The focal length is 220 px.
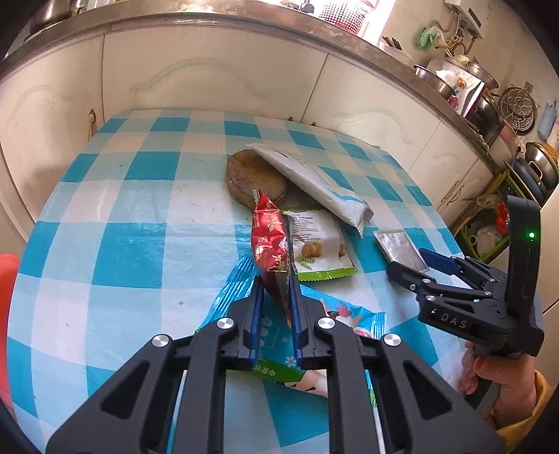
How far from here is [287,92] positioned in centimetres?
33.9

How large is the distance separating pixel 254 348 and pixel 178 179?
0.179 m

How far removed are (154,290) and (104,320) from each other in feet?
0.140

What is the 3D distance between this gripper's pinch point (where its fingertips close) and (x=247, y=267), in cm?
2.5

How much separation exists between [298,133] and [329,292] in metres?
0.291

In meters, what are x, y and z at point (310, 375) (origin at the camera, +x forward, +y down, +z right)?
(0.100, 0.084, 0.019)

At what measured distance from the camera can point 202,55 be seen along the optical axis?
249 mm

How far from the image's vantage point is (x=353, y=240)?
20.8 cm

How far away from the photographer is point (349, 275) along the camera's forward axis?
0.176 metres

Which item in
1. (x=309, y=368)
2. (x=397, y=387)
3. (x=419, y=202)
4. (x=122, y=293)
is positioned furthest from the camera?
(x=419, y=202)

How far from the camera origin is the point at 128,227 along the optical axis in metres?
0.142

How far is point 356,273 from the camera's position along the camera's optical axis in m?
0.180

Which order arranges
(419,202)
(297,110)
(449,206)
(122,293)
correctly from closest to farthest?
(122,293)
(419,202)
(297,110)
(449,206)

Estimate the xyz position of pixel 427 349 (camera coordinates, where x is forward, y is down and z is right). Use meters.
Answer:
(0.140, 0.114, 0.143)

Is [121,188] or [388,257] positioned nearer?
[121,188]

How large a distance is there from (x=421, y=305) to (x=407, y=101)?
1.586 ft

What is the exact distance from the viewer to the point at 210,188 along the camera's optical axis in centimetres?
19.8

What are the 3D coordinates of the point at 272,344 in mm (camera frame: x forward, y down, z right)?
(109, 66, -2)

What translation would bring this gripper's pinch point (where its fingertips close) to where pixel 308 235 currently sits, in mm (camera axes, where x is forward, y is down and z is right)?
(37, -29, 26)

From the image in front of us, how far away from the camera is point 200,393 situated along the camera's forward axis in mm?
43

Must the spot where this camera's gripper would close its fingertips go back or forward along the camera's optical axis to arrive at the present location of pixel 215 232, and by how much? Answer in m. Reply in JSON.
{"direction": "forward", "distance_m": 0.036}

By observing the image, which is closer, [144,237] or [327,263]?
[144,237]

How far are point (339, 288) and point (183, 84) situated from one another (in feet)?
1.252

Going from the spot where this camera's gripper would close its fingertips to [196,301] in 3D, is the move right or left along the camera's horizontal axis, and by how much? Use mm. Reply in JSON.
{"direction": "left", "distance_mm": 51}

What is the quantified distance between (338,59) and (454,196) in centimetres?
85.6

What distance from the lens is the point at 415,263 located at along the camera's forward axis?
197mm

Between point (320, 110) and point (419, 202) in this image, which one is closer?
point (419, 202)
